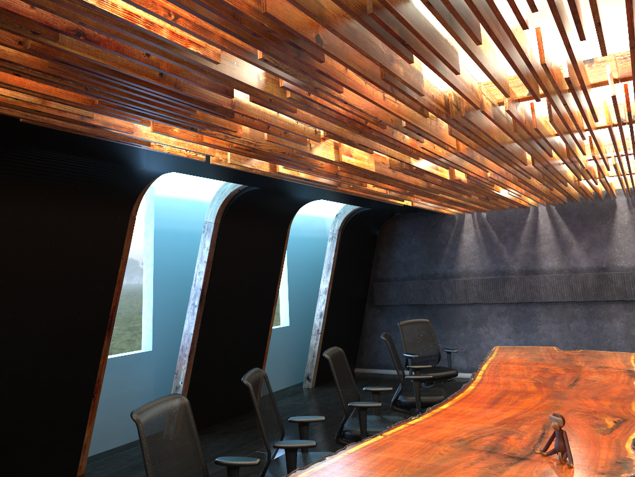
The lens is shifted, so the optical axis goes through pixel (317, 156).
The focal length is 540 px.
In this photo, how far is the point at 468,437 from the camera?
3600 millimetres

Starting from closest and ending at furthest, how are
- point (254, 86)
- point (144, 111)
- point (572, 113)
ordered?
point (254, 86), point (144, 111), point (572, 113)

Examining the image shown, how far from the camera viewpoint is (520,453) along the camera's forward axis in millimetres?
3238

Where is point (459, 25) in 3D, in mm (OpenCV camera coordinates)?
(639, -590, 2454)

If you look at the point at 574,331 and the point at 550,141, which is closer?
the point at 550,141

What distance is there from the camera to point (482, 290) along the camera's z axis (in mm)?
9919

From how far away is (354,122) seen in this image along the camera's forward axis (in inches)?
149

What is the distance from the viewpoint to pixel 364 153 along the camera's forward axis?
17.6 ft

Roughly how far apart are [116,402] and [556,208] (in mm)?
7538

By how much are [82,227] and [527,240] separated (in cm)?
748

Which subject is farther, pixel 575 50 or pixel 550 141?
pixel 550 141

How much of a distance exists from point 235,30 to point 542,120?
3078 millimetres

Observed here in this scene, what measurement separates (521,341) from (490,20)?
28.0 feet

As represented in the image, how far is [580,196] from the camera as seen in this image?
935cm

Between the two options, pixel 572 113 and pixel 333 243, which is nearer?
pixel 572 113

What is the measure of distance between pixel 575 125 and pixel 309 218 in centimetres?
769

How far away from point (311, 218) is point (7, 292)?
278 inches

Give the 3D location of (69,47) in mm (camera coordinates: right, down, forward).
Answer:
(-1082, -477, 2376)

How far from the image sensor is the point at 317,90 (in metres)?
3.10

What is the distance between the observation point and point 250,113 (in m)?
3.45

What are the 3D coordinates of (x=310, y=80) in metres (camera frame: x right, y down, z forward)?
(-0.03, -0.41, 2.91)

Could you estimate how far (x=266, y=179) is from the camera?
627 centimetres

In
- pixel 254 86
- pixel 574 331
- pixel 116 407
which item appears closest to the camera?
pixel 254 86
